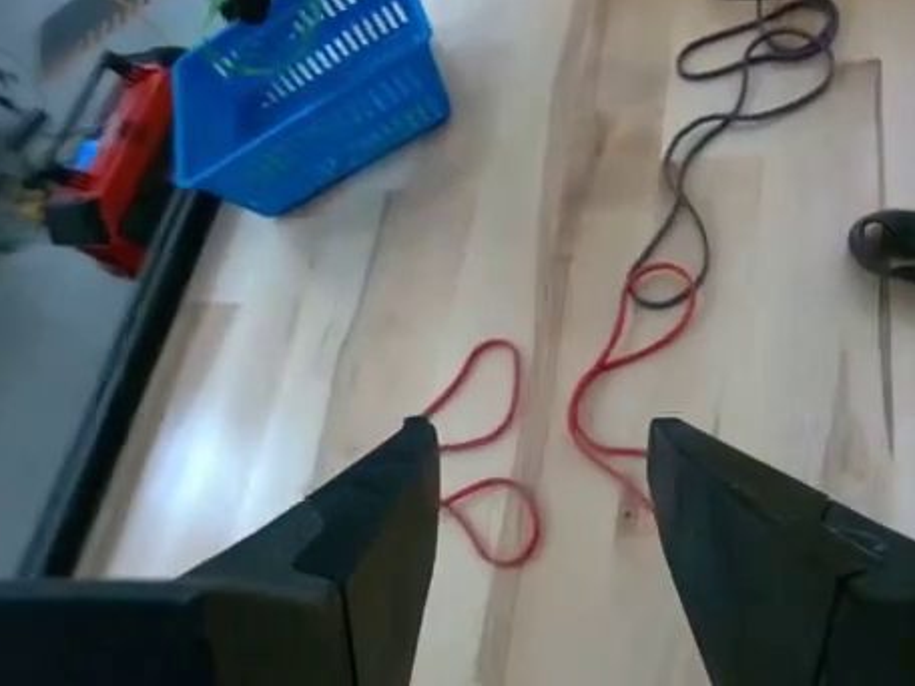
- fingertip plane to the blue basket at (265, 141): 237 mm.
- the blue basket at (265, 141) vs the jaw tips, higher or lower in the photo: Higher.
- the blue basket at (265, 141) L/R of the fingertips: Left.
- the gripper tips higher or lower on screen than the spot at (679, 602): Higher.
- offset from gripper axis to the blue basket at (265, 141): Left: 121 mm / up: 34 mm.
